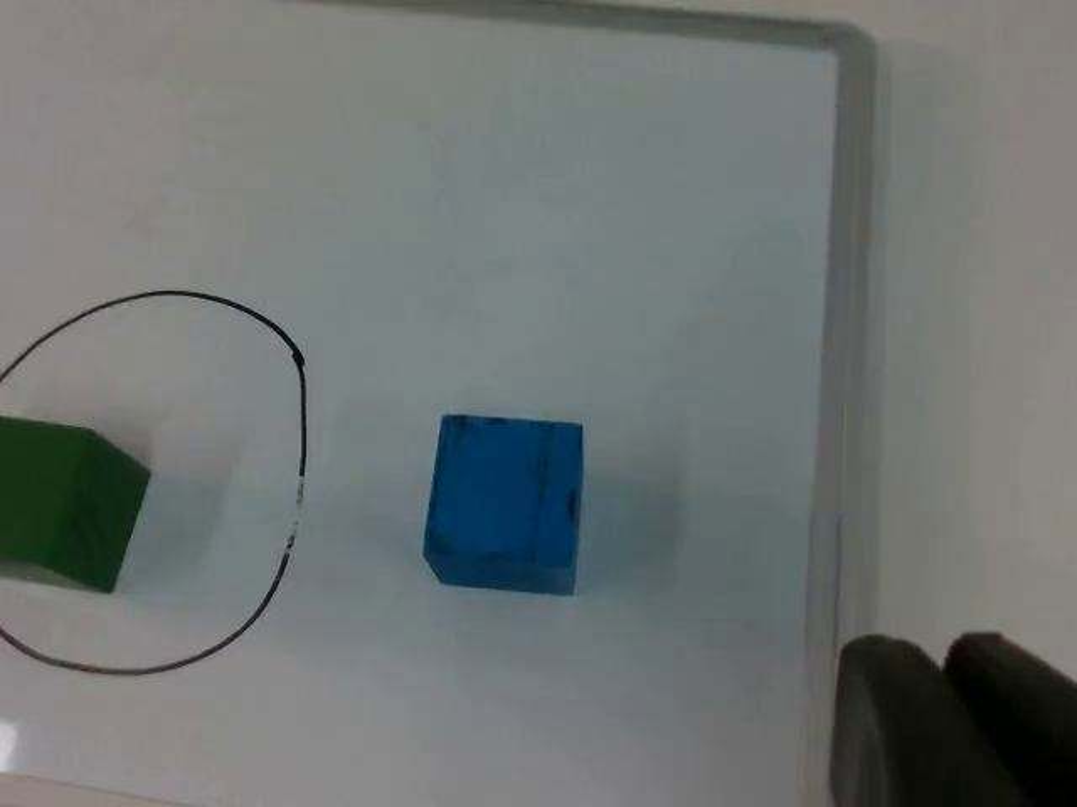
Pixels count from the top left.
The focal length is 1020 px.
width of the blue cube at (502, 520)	4.9 cm
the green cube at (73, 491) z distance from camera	34.7 cm
